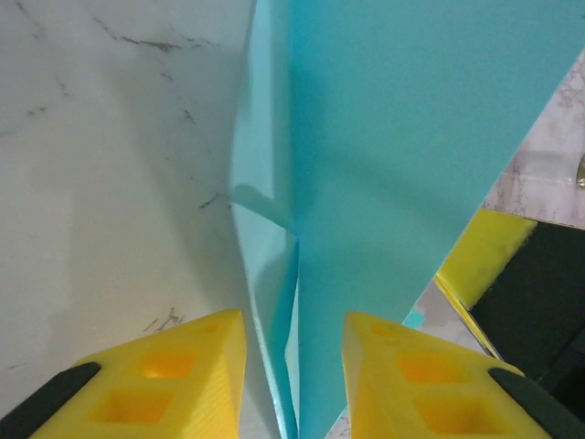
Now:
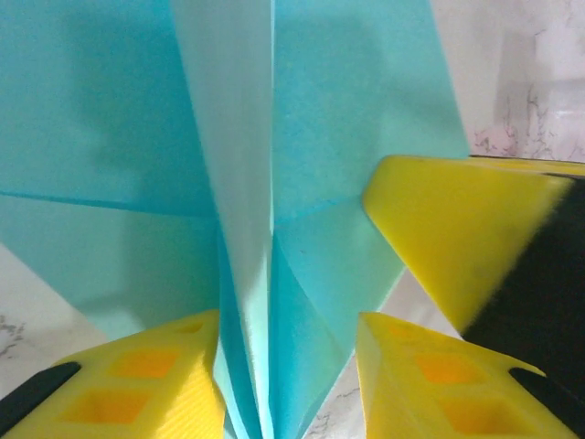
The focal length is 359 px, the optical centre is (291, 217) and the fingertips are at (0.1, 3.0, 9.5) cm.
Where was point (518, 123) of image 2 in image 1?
[505, 187]
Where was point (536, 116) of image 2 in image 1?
[517, 182]
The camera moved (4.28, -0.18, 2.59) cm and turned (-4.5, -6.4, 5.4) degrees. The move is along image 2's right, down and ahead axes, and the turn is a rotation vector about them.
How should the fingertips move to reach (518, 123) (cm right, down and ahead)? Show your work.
Match in image 1: (505, 187)
Lens distortion: small
Corrected for the turn = (505, 187) rotated by (4.5, 6.4, -5.4) degrees = (561, 131)
Parallax in x = 561 - 518 = 43 px
Pixels from centre = 561 - 291 = 270 px
Depth = (focal length * move right - pixels from centre * move ahead) / parallax = (359 * 4.28 - 270 * 2.59) / 43 = (1536.52 - 699.3) / 43 = 837.22 / 43 = 19.5 cm
Right of the camera: about 12.5 cm
Down from the camera: about -5.2 cm
From the fingertips = (right, down, depth) - fingertips = (12.5, -5.2, 19.5) - (0.1, 3.0, 9.5) = (12.4, -8.2, 10.0) cm
Between the fingers? no
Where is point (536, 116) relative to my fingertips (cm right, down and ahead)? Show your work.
Match in image 1: (517, 182)
Lens distortion: small
Corrected for the turn = (517, 182) rotated by (4.5, 6.4, -5.4) degrees = (575, 124)
Parallax in x = 575 - 536 = 39 px
Pixels from centre = 575 - 291 = 284 px
Depth = (focal length * move right - pixels from centre * move ahead) / parallax = (359 * 4.28 - 284 * 2.59) / 39 = (1536.52 - 735.56) / 39 = 800.96 / 39 = 20.5 cm
Right of the camera: about 14.1 cm
Down from the camera: about -5.9 cm
From the fingertips = (right, down, depth) - fingertips = (14.1, -5.9, 20.5) - (0.1, 3.0, 9.5) = (14.0, -8.9, 11.0) cm
Between the fingers? no
